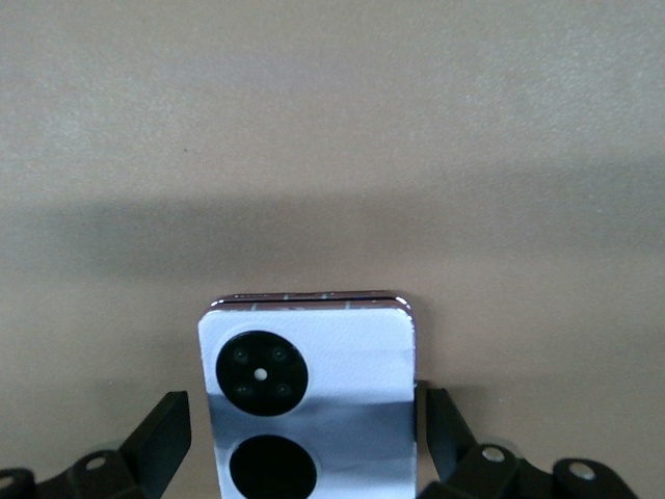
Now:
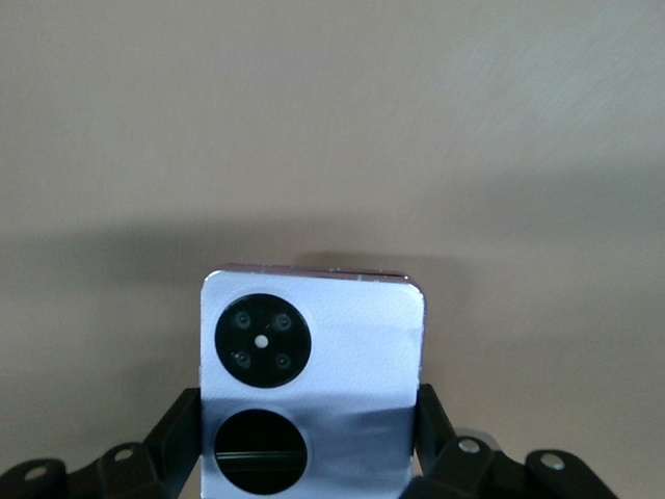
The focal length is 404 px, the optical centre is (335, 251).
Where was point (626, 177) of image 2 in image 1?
out of view
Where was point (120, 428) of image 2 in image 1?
[75, 420]
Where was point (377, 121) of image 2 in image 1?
[415, 35]
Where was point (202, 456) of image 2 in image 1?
moved
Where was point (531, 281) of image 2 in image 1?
[605, 259]
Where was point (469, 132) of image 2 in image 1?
[538, 55]
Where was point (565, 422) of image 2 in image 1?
[635, 444]
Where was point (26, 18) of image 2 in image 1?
out of view
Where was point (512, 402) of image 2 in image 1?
[567, 415]
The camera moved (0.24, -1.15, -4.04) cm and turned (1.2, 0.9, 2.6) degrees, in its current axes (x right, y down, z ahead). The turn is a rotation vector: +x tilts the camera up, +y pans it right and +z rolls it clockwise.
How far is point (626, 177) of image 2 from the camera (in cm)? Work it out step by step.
In image 1: out of view, so can't triangulate
Depth ≈ 16.4 cm
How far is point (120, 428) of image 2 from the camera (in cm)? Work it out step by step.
In image 1: (75, 420)
Lens distortion: small
Without the rotation = (75, 420) rotated by (-1.2, -0.9, -2.6) degrees = (72, 444)
Disparity in x = 72 - 120 = -48 px
Pixels from centre = 72 - 335 = -263 px
Depth = (focal length × move right - pixels from centre × move ahead) / disparity = (404 × 0.24 - (-263) × (-4.04)) / (-48) = (96.96 - 1062.52) / (-48) = -965.56 / (-48) = 20.1 cm
